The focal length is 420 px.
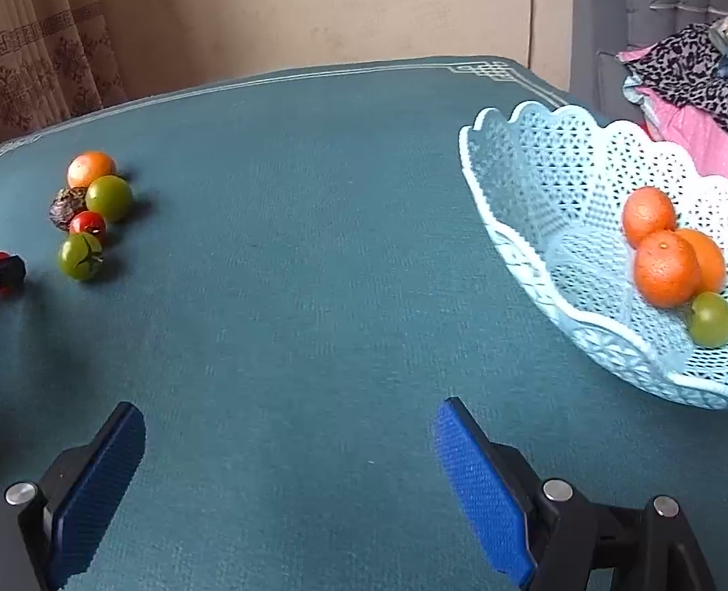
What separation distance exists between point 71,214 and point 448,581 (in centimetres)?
31.2

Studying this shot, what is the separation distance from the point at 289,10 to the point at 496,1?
0.739 metres

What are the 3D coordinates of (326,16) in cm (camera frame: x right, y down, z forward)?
(-8.6, -92.2, 117.6)

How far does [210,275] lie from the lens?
0.721 ft

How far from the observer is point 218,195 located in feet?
0.900

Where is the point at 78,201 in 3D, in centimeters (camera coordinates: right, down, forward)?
(-20.4, -7.0, 24.9)

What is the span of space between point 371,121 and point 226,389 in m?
0.270

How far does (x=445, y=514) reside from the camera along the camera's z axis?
0.133m

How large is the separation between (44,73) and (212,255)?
0.938 meters

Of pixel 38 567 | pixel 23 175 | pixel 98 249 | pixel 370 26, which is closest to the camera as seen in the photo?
pixel 38 567

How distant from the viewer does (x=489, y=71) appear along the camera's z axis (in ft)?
1.490

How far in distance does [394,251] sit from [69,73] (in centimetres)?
110.9

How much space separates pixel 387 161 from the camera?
296 millimetres

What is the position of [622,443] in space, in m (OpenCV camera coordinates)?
(0.110, 0.060, 0.144)

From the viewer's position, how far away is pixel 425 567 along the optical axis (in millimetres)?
120

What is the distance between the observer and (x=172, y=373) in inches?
6.89

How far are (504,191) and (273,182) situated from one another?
0.156 meters

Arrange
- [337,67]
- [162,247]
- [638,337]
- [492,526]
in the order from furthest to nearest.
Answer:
[337,67]
[162,247]
[638,337]
[492,526]

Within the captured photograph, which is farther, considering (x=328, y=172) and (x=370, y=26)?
(x=370, y=26)

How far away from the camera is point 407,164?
29.1 cm

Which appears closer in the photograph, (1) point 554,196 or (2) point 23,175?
(1) point 554,196

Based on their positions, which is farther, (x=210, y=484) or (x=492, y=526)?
(x=210, y=484)

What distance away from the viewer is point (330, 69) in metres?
0.470
